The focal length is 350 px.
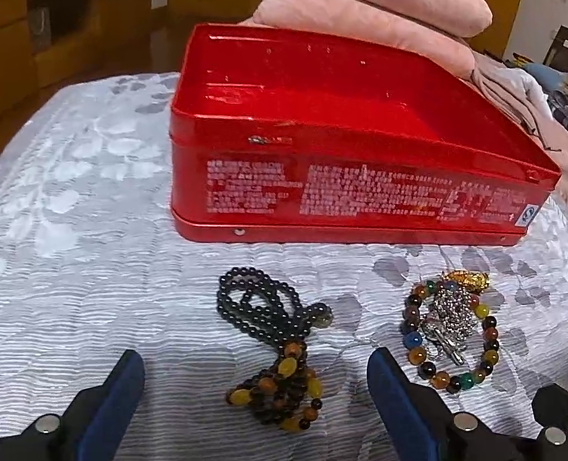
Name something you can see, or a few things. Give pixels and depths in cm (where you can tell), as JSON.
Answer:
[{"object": "red tin", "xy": [346, 175], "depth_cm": 15.4}, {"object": "dark bead string", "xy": [273, 344]}]

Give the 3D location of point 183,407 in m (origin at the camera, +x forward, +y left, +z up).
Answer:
(0.109, 0.035, -0.064)

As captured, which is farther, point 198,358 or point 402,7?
point 402,7

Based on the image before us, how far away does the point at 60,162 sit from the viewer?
0.201 m

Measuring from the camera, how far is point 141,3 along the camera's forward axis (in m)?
2.010

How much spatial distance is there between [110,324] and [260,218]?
0.083 m

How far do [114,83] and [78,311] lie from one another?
28.3cm

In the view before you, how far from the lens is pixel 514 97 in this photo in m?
0.749

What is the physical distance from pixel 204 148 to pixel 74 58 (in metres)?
1.973

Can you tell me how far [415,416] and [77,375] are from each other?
0.119 m

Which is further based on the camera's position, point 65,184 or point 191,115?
point 65,184

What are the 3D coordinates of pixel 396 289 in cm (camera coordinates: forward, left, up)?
(16.9, -5.8, -2.9)

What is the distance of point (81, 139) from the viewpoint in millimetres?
226

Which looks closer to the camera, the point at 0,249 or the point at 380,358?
the point at 380,358

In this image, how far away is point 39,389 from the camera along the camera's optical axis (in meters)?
0.098

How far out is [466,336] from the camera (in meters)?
0.152

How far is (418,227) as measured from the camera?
0.607 ft

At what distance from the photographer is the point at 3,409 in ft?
0.285
